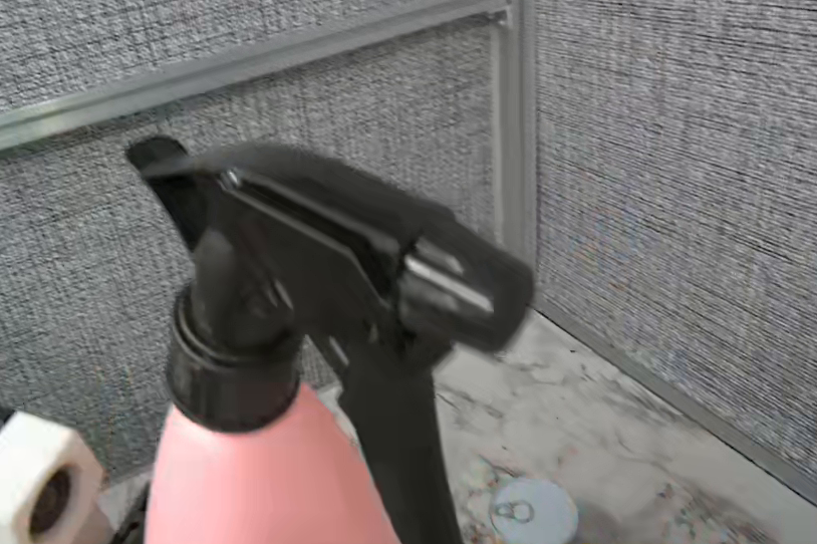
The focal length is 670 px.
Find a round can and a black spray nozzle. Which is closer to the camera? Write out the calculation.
Round can: pixel (536, 517), depth ≈ 58.2 cm
Black spray nozzle: pixel (335, 262), depth ≈ 11.7 cm
Depths: 11.7 < 58.2
Closer to the camera: black spray nozzle
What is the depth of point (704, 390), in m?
0.751
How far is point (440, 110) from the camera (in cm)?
85.3
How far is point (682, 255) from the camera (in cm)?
72.5
